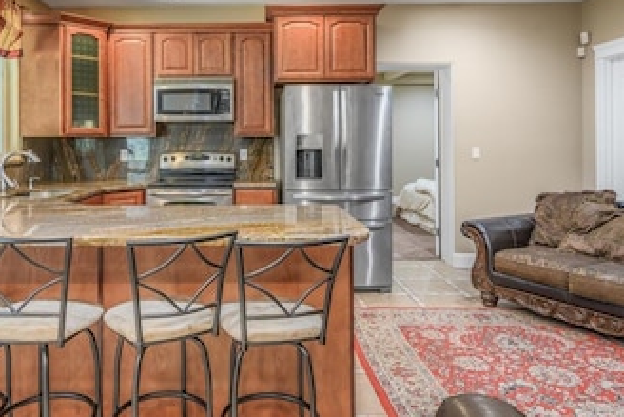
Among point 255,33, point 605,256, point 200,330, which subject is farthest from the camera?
point 255,33

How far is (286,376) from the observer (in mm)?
2434

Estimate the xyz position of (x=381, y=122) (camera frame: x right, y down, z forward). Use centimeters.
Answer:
(59, -78, 458)

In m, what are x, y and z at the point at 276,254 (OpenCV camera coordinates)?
(-0.17, 0.19, 2.30)

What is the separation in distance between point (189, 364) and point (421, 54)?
3.88 m

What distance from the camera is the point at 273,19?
458 cm

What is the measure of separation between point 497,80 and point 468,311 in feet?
7.78

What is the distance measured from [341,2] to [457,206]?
2297 millimetres

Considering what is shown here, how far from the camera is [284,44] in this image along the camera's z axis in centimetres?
452

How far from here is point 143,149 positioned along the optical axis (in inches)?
193

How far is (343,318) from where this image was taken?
2.41 m

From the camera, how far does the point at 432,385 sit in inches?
116

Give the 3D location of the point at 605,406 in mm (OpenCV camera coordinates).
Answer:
(1386, 923, 2827)

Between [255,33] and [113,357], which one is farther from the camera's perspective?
[255,33]

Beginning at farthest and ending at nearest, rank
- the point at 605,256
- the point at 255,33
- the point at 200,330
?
the point at 255,33 > the point at 605,256 > the point at 200,330

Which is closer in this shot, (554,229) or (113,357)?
(113,357)

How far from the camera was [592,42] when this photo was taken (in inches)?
199

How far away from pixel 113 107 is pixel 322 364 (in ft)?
10.7

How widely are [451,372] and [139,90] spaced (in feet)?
11.2

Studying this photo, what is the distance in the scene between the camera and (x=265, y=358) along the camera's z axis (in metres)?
2.41

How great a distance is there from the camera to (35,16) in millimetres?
3966

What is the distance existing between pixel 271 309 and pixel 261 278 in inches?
12.1

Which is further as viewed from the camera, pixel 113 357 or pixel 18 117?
pixel 18 117
